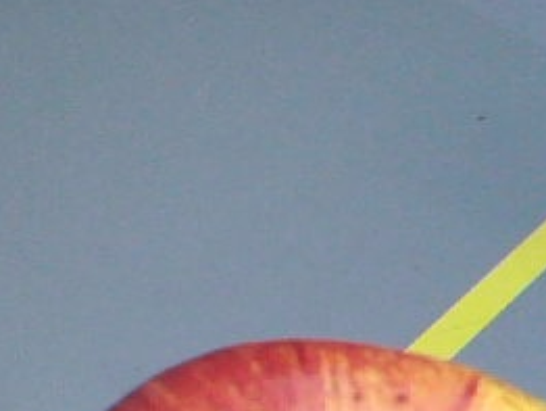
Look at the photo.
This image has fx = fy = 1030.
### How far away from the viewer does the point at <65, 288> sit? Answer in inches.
Approx. 58.4 inches

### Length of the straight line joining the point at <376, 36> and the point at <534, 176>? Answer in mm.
Approx. 419 millimetres

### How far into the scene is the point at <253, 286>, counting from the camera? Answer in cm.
Approx. 144.4 centimetres

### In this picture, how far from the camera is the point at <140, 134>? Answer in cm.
Approx. 168.5 centimetres

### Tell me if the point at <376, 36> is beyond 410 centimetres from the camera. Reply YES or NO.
NO

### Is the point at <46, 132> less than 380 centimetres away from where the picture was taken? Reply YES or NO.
YES

